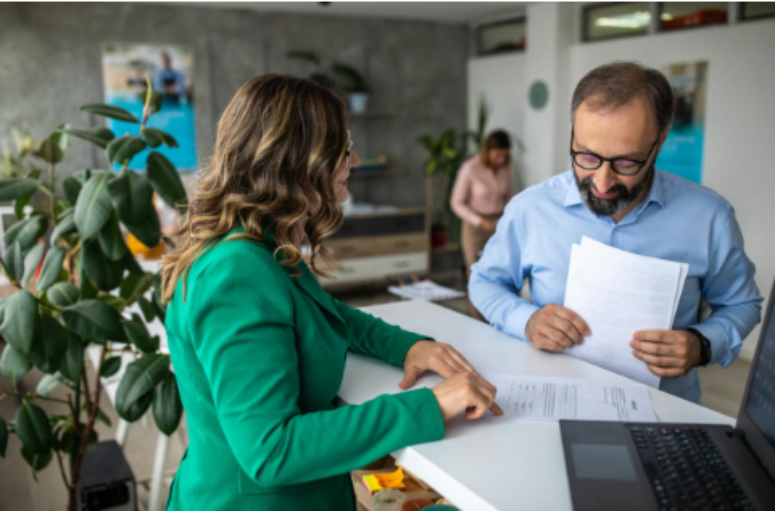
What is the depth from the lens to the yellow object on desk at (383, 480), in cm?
174.1
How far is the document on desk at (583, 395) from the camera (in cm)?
122.2
